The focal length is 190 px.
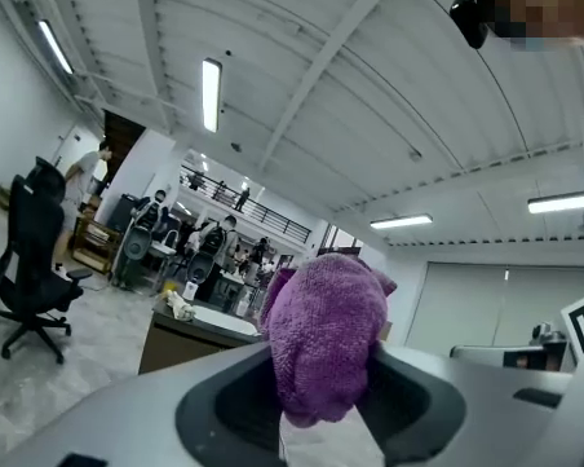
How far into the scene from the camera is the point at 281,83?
1826 millimetres

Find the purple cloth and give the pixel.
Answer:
(326, 334)

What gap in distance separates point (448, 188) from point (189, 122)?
13.743ft

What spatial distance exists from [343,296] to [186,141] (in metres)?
4.28

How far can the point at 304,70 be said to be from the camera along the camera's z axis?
5.185 ft

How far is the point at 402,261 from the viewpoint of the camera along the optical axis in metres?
4.38

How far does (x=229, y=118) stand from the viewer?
8.890 feet

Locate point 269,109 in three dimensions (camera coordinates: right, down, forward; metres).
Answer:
(-0.305, -1.559, 2.270)

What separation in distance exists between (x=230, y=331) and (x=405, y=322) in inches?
161.94

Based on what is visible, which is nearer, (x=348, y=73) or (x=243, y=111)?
(x=348, y=73)

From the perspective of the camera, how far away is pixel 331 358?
64 mm

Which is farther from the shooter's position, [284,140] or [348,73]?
[284,140]

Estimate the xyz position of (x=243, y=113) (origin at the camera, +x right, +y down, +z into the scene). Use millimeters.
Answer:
(-690, -1667, 2504)

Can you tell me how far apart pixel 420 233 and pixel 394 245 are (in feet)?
4.16

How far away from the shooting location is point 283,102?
82.17 inches

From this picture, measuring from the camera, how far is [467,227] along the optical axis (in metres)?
2.55

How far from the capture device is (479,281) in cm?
268.3

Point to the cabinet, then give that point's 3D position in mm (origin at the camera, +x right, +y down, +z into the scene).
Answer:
[189,344], at (-554, 573, 890)

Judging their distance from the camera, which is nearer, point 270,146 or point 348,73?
point 348,73
